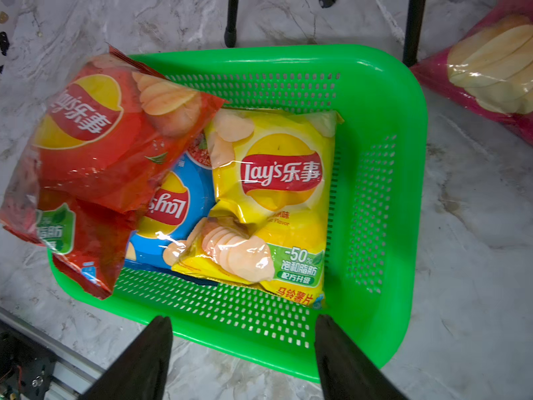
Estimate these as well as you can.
Distance from the claw tips to the pink bag @ (502, 72) is estimated at 29.4 centimeters.
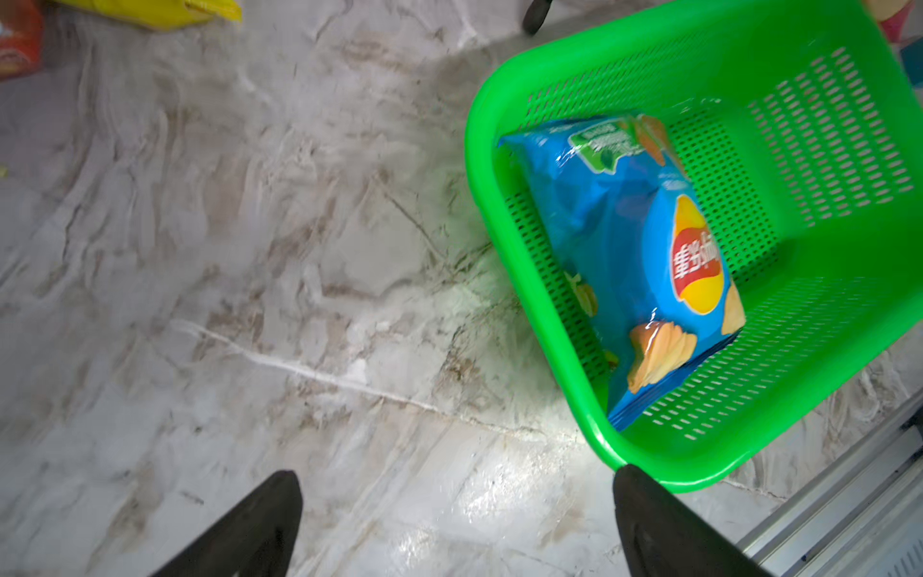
Distance from the claw tips to the green basket @ (774, 85) is estimated at 44.3 centimeters.
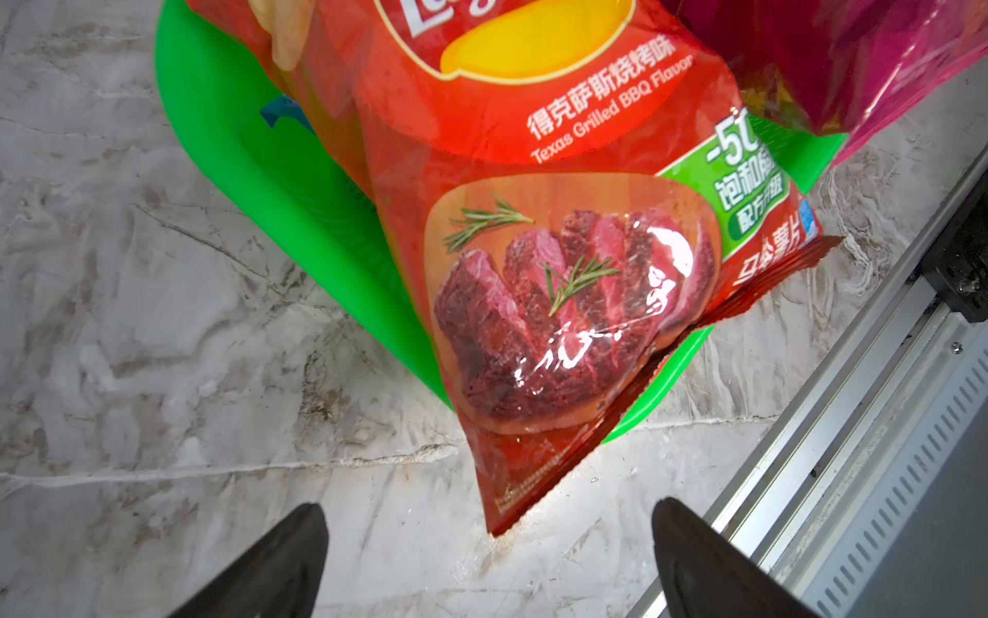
Distance from the claw tips to the green basket @ (259, 181) is estimated at 14.4 centimeters.
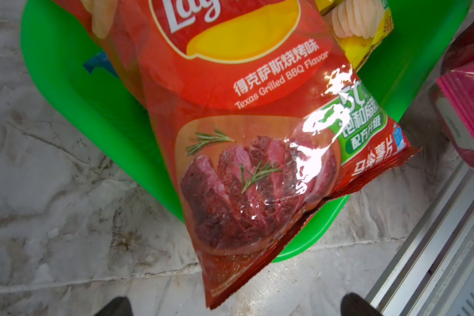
Distance from the claw tips to the green basket @ (430, 0) is estimated at 34.6 centimeters.
